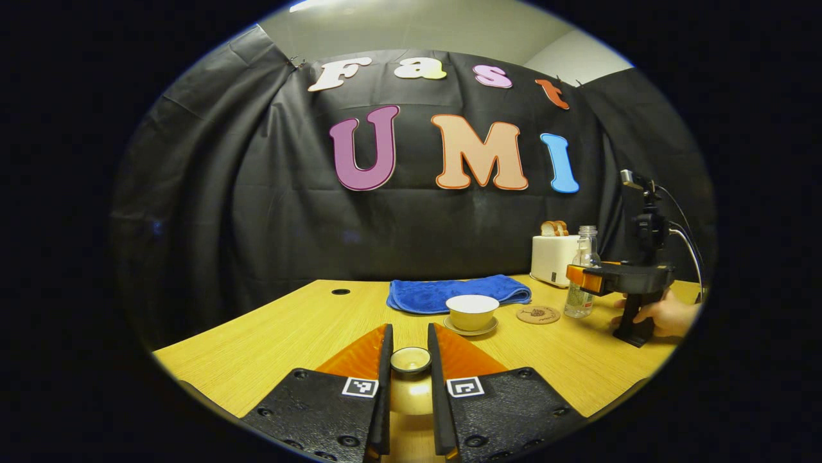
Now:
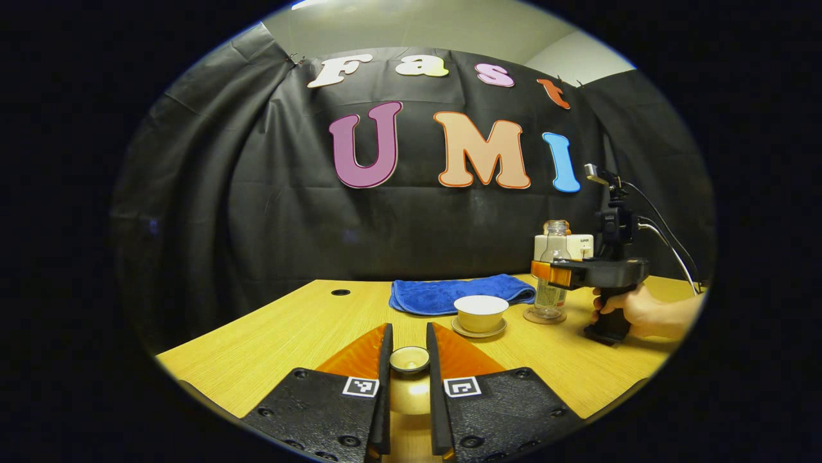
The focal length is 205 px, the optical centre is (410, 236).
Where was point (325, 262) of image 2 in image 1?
[326, 263]
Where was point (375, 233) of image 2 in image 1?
[374, 235]
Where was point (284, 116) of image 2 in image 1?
[285, 120]
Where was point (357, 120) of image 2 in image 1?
[356, 124]
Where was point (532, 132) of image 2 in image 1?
[530, 133]
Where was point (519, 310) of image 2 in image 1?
[512, 310]
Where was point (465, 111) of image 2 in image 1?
[463, 113]
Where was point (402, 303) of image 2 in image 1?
[398, 302]
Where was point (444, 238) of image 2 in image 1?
[442, 239]
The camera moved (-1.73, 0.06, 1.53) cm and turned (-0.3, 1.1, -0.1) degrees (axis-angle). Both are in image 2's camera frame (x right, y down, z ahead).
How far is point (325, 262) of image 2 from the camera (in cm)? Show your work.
In image 1: (326, 263)
Lens distortion: small
Corrected for the turn = (326, 263) rotated by (0.3, -1.1, 0.1) degrees = (321, 262)
Parallax in x = 321 - 325 = -4 px, too small to triangulate
Depth ≈ 65.3 cm
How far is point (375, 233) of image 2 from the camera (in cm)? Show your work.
In image 1: (374, 235)
Lens distortion: small
Corrected for the turn = (374, 235) rotated by (0.3, -1.1, 0.1) degrees = (370, 234)
Parallax in x = 370 - 375 = -5 px, too small to triangulate
Depth ≈ 64.8 cm
